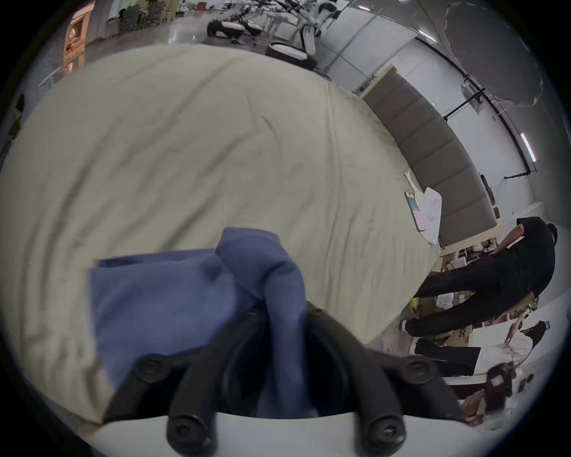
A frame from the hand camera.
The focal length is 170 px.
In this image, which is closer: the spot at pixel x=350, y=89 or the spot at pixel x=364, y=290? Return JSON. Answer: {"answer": "spot at pixel x=364, y=290"}
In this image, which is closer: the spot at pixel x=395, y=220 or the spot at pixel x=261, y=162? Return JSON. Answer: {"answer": "spot at pixel x=261, y=162"}
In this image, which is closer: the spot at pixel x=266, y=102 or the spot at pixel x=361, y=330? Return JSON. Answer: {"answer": "spot at pixel x=361, y=330"}
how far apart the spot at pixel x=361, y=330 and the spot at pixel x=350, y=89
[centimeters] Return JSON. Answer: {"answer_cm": 311.3}
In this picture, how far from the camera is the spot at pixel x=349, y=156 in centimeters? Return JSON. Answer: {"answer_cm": 40.2}
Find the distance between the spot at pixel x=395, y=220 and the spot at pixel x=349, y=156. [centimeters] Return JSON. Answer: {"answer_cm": 22.0}
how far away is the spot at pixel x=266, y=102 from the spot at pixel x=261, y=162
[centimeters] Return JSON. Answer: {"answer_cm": 21.7}
